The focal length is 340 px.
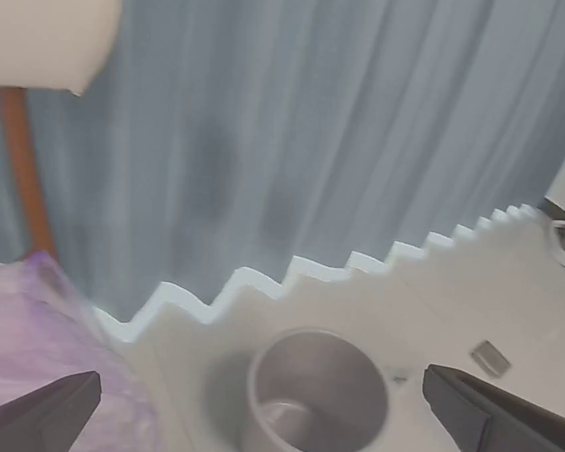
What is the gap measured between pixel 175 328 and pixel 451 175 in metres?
0.94

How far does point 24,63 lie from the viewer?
0.19m

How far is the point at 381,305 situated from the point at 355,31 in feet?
2.43

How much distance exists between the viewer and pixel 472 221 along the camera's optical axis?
1344mm

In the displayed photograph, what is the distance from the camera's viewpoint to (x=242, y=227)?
778mm

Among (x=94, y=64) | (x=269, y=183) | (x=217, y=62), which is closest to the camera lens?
(x=94, y=64)

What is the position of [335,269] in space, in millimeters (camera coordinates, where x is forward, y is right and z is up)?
(1075, 166, -136)

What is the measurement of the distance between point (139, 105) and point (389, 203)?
29.95 inches

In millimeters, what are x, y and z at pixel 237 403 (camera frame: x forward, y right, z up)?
(668, -88, -369)

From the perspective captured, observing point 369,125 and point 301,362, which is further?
point 369,125

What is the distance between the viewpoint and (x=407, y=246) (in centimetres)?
125.8

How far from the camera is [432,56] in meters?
0.68

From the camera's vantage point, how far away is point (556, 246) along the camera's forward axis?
4.637ft

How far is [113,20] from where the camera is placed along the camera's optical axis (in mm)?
189

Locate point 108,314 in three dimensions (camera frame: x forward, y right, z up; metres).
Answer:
(0.692, -0.378, -0.198)

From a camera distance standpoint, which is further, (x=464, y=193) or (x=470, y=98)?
(x=464, y=193)

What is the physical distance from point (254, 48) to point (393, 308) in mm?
814

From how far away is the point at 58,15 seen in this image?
0.17 meters

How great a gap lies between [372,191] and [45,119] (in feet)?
2.42

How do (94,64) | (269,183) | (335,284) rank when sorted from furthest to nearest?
(335,284), (269,183), (94,64)

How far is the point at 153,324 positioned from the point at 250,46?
2.071 ft

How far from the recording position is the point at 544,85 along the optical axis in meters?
1.02

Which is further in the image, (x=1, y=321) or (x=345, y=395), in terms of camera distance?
(x=345, y=395)
